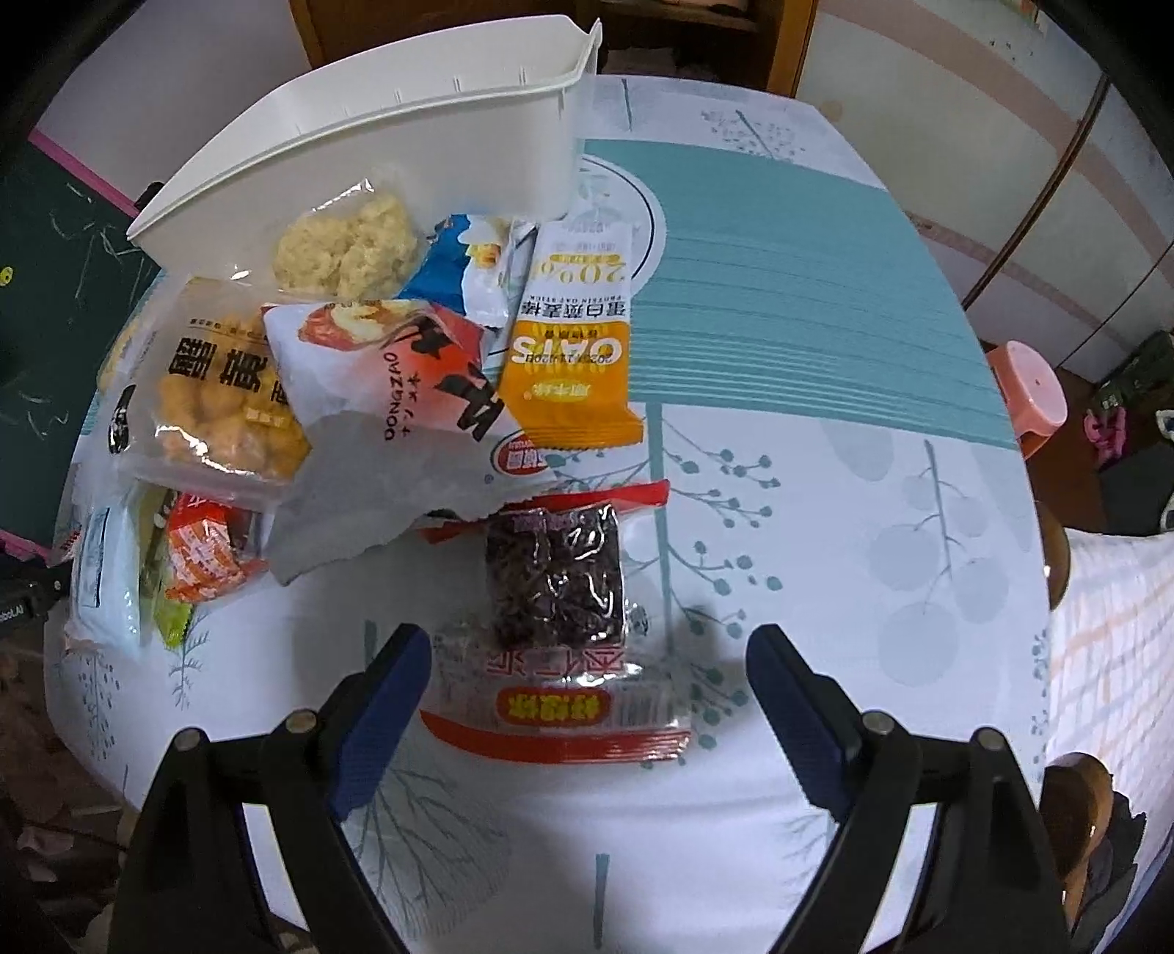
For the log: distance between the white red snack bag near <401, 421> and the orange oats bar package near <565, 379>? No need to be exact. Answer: 6 cm.
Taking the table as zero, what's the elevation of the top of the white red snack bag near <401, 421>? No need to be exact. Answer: 6 cm.
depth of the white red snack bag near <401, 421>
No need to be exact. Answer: 10 cm.
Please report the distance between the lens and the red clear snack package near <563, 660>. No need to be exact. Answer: 12 cm.
